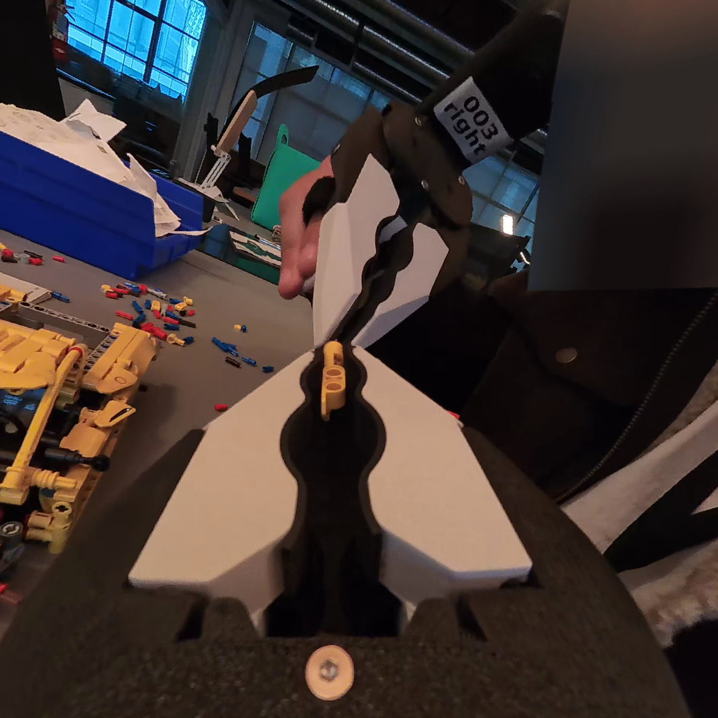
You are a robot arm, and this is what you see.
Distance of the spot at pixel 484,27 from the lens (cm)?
~451.6 cm
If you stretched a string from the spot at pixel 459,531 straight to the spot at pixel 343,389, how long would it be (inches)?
~2.5 in
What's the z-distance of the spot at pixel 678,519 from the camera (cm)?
~22.5 cm
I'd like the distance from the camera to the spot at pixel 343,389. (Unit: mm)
~126 mm
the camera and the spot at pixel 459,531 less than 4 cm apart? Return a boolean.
false
